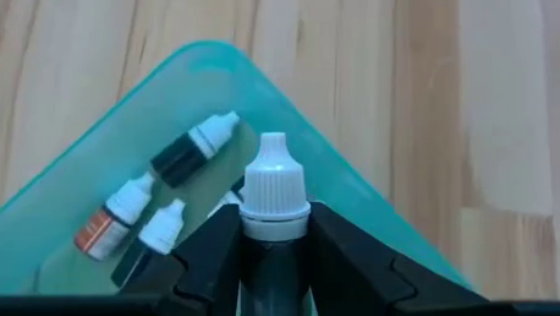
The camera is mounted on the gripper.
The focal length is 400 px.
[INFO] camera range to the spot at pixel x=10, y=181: 7.9 inches
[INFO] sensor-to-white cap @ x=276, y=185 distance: 3.5 inches
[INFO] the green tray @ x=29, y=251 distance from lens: 7.4 inches
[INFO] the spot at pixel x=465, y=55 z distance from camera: 8.7 inches
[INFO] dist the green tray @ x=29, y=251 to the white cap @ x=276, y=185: 6.5 inches
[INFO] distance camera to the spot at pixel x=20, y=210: 7.4 inches
